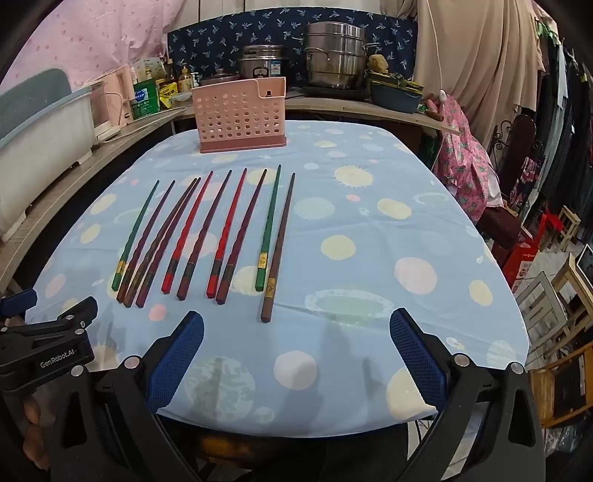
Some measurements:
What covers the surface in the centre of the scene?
The surface is covered with a light blue cloth patterned with pale spots.
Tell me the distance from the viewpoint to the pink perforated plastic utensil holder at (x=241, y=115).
0.380 metres
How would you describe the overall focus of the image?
Generally sharp
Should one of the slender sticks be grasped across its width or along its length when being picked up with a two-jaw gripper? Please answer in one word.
Width
